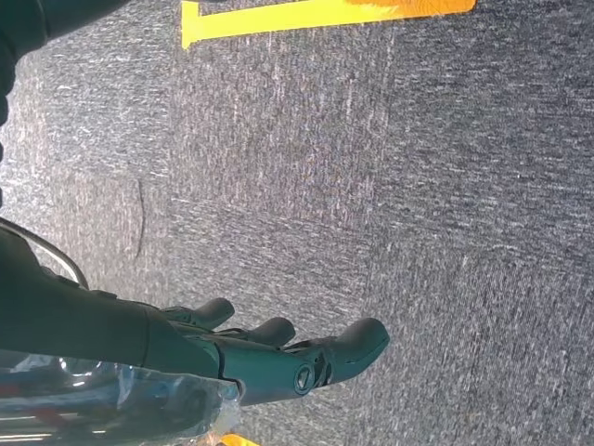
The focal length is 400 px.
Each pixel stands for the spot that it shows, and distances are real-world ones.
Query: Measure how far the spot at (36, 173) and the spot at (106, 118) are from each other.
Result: Around 360mm.
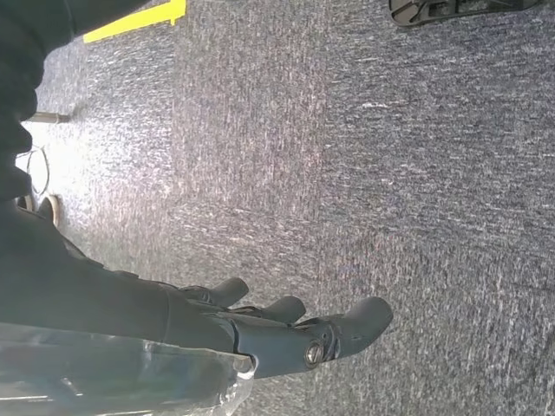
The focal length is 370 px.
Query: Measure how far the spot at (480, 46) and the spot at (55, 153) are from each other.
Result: Around 1415mm.
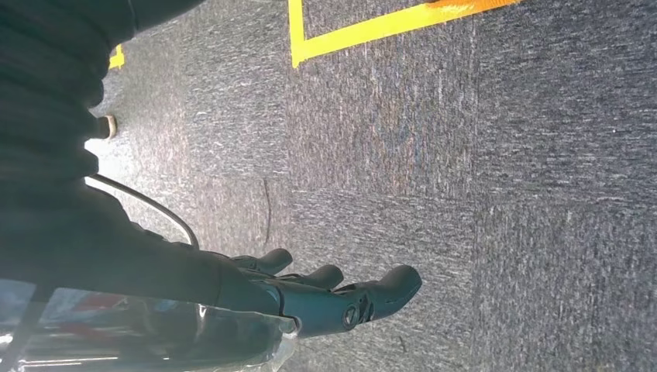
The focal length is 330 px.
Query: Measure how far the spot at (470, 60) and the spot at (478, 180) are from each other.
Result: Around 209mm.
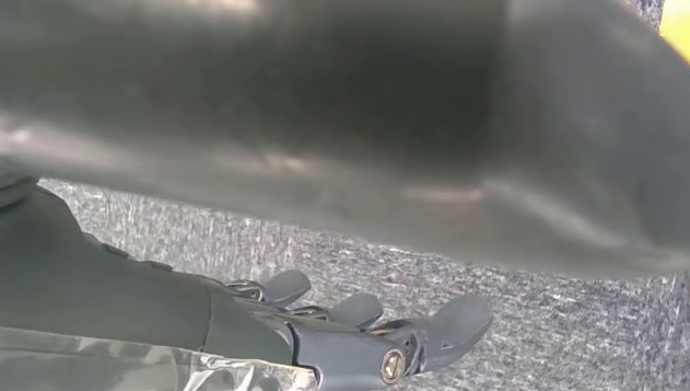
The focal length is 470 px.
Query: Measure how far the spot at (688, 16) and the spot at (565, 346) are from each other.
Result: Around 397mm.
